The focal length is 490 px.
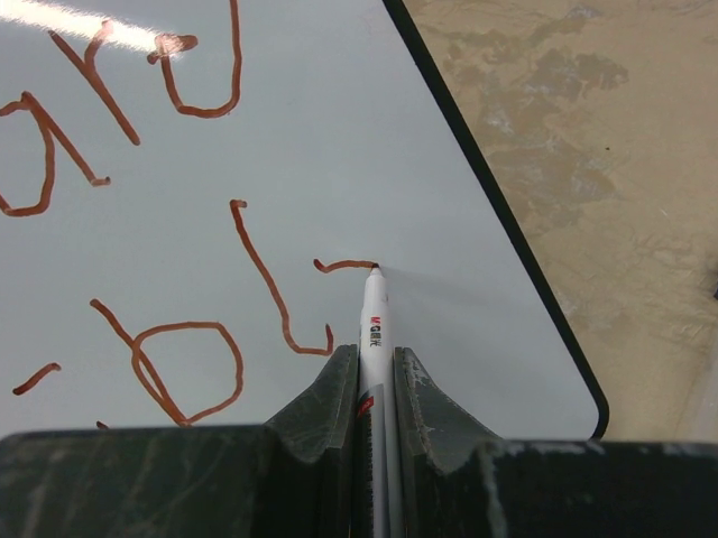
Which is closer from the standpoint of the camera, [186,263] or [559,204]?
[186,263]

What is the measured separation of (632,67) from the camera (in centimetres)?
31.5

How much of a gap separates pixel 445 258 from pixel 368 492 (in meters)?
0.090

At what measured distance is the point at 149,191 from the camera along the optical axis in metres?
0.157

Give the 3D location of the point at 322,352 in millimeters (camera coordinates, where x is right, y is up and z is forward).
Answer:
(-13, -30, 176)

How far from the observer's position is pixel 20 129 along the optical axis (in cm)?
14.7

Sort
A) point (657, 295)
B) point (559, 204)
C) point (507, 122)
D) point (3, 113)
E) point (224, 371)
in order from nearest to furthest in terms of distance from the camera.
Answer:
point (3, 113)
point (224, 371)
point (657, 295)
point (559, 204)
point (507, 122)

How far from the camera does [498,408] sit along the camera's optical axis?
0.597 ft

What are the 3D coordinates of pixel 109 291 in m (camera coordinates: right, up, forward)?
(-0.081, -0.008, 0.163)

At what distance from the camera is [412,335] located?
177mm

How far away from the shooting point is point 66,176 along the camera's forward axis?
15.3 cm

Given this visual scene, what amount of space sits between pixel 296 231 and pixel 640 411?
0.220 metres

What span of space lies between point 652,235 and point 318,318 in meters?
0.223

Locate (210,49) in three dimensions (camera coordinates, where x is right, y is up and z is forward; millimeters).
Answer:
(-43, 64, 146)

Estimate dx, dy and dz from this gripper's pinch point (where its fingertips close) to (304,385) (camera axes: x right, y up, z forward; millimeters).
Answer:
(-26, -14, 32)

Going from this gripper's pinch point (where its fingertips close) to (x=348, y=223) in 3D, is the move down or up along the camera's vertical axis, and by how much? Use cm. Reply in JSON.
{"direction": "up", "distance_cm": 4.3}

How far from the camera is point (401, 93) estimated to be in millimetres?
150

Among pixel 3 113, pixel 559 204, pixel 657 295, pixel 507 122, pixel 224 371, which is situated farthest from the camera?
pixel 507 122

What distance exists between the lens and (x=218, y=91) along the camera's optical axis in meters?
0.149

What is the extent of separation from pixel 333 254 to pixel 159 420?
0.082 metres

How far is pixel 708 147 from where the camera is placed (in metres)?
0.287

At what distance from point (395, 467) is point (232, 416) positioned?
0.325 ft

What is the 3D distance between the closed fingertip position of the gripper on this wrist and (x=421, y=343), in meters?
0.035

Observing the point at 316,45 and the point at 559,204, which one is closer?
the point at 316,45

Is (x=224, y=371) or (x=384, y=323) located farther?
(x=224, y=371)

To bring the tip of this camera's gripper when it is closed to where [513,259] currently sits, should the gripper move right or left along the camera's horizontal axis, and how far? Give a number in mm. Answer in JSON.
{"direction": "right", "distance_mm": 47}

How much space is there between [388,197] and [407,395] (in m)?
0.075
